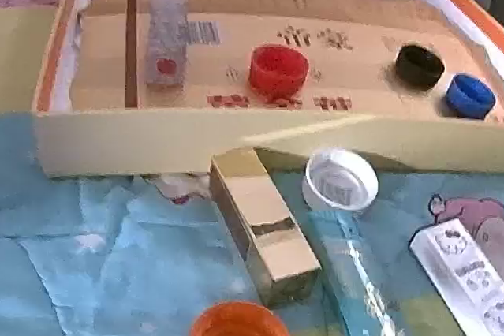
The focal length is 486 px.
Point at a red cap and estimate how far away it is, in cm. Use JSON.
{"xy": [278, 69], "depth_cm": 25.0}
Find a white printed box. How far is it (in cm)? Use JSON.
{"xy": [482, 312], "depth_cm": 16.2}
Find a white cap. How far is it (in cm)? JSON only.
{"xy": [340, 182], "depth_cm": 19.9}
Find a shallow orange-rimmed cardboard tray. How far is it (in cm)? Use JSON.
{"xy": [308, 154], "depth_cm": 20.0}
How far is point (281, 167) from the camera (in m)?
0.202
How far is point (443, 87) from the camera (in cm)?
27.7
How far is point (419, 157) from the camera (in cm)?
21.4
